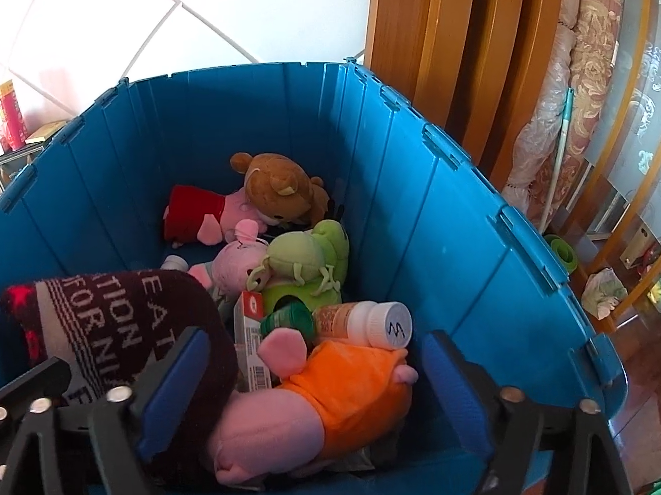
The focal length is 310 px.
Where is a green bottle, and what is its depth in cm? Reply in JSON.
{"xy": [289, 317], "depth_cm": 28.6}
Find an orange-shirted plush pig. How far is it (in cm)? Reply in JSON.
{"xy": [314, 404], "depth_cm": 20.0}
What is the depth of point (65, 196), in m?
0.243
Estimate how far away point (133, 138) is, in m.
0.413
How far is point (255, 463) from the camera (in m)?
0.159
